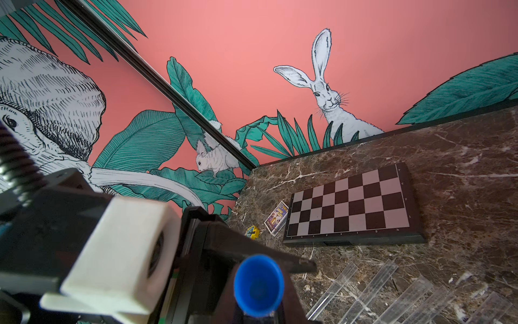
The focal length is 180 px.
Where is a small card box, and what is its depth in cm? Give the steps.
Position in the image: (275, 217)
Endpoints: (268, 230), (287, 206)
Size in the image = √((287 - 268)² + (230 - 206)²) = 31 px
True size ≈ 8.9 cm
Distance = focal length · true size / size in the image = 180 · 8.9 / 31 = 51.7 cm
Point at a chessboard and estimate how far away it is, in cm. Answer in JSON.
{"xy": [350, 204], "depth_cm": 39.0}
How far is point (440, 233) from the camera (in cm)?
28.2
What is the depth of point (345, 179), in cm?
43.7
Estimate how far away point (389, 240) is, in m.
0.312
